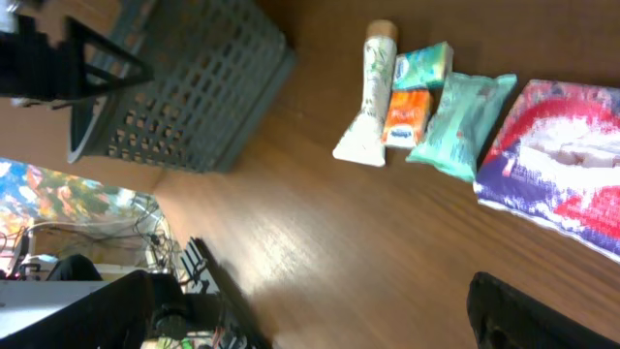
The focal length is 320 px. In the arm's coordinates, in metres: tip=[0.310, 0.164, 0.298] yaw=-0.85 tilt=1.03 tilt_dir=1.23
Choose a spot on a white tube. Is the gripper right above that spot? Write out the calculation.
White tube: pixel (360, 148)
Spot straight below the gripper: (501, 307)
Gap right in the picture ≈ -0.127 m
Gap up in the picture ≈ 0.207 m
Picture right, in the arm's axes = (cos(yaw), sin(yaw)) = (cos(-0.85), sin(-0.85)) = (0.660, -0.751)
Picture up, in the arm's axes = (-sin(yaw), cos(yaw)) = (0.751, 0.660)
Move = gap right · picture right + gap up · picture up = -0.127 · (0.660, -0.751) + 0.207 · (0.751, 0.660) = (0.072, 0.232) m
New position = tip + move = (0.310, 0.164) + (0.072, 0.232) = (0.382, 0.396) m
Distance to move = √(0.072² + 0.232²) = 0.243 m
Lined up (within 0.02 m)? 0.243 ≥ 0.02, so no
